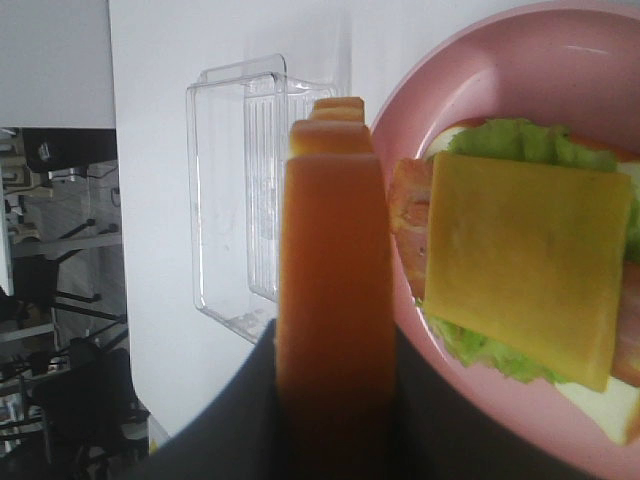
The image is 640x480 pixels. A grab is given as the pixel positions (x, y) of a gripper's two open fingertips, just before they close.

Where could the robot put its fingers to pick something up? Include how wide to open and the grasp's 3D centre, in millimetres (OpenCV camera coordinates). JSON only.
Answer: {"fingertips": [[257, 54], [257, 104]], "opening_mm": 36, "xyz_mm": [-47, -107, 379]}

